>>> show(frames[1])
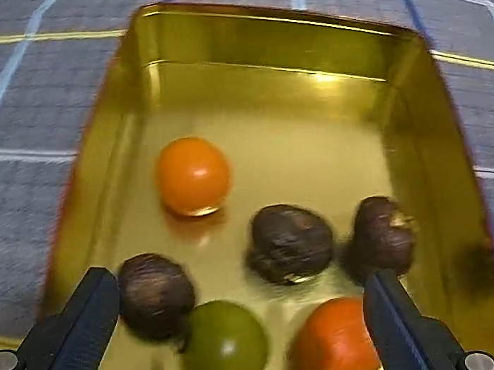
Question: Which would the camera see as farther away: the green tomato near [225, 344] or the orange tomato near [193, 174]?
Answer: Comparing the green tomato near [225, 344] with the orange tomato near [193, 174], the object at greater depth is the orange tomato.

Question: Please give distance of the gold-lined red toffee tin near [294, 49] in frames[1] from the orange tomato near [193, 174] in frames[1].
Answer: The distance from the gold-lined red toffee tin near [294, 49] in frames[1] to the orange tomato near [193, 174] in frames[1] is 11.7 cm.

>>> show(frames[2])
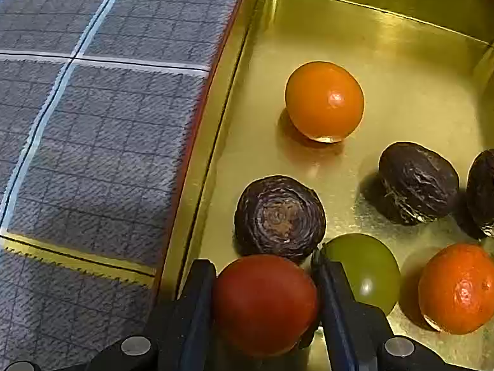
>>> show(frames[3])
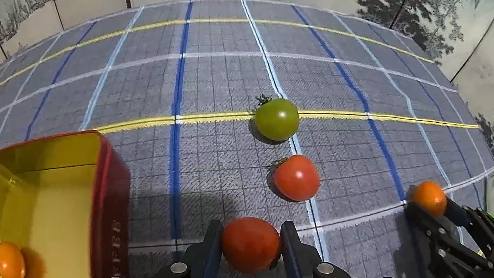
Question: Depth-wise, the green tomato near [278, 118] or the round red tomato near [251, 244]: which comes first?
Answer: When the green tomato near [278, 118] and the round red tomato near [251, 244] are compared by distance to the camera, the closer is the round red tomato.

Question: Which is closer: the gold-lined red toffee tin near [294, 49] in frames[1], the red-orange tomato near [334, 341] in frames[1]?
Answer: Of the gold-lined red toffee tin near [294, 49] in frames[1] and the red-orange tomato near [334, 341] in frames[1], the one in front from the camera's view is the red-orange tomato.

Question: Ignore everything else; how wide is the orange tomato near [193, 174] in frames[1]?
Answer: Side to side, the width of the orange tomato near [193, 174] in frames[1] is about 3.6 cm.

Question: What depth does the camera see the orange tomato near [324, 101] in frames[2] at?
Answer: From the lens, the orange tomato near [324, 101] in frames[2] is about 16.4 cm away.

